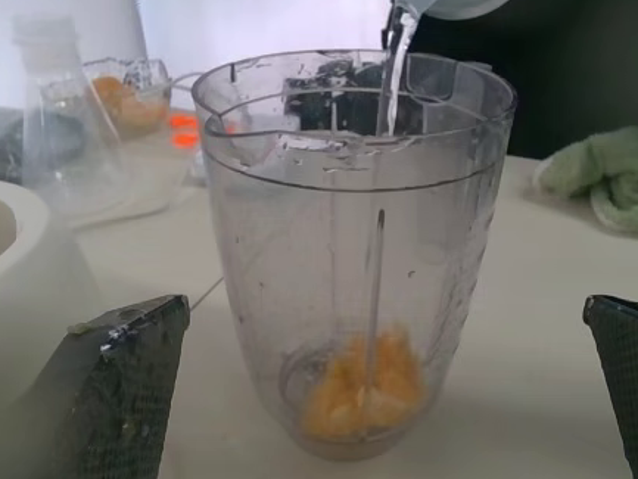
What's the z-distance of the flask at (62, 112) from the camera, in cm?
52.0 cm

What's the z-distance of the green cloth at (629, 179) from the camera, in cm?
51.0 cm

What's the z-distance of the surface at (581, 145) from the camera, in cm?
54.4 cm

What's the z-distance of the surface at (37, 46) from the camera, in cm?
48.8 cm

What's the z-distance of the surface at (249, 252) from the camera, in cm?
22.3 cm

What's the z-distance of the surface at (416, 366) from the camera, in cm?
26.1 cm

